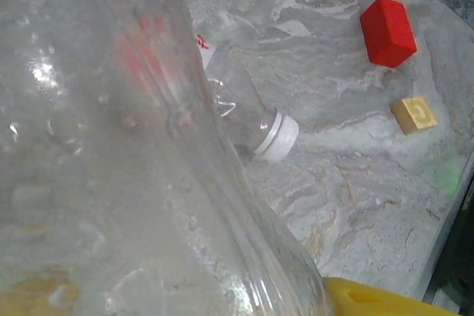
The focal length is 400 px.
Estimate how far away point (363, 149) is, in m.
0.33
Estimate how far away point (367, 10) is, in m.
0.40
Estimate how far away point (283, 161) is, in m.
0.30
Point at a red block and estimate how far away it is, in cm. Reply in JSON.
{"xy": [386, 31], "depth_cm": 36.9}
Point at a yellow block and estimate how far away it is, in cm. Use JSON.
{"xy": [414, 115], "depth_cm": 35.0}
